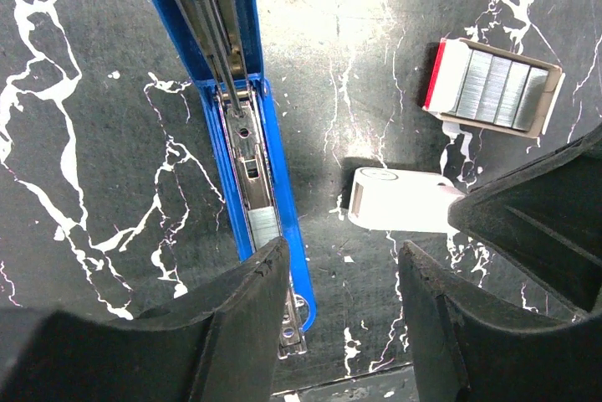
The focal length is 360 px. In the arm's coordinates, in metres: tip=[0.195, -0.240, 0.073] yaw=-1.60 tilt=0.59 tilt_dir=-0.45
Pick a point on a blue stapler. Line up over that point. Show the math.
Blue stapler: at (264, 219)
Spot straight below the gripper: (315, 201)
Offset right in the picture ≈ -0.029 m
Offset up in the picture ≈ 0.003 m
Picture right, in the arm's axes = (cos(yaw), sin(yaw)) = (cos(-1.60), sin(-1.60)) = (-0.029, -1.000)
Picture up, in the arm's axes = (-sin(yaw), cos(yaw)) = (1.000, -0.029)
Move = offset right · picture right + offset up · picture up = -0.029 · (-0.029, -1.000) + 0.003 · (1.000, -0.029) = (0.004, 0.029) m
New position = tip + move = (0.195, -0.240) + (0.004, 0.029) = (0.199, -0.211) m
Length of the move = √(0.004² + 0.029²) = 0.029 m
Lined up before moving (within 0.02 m)? 0.029 ≥ 0.02, so no
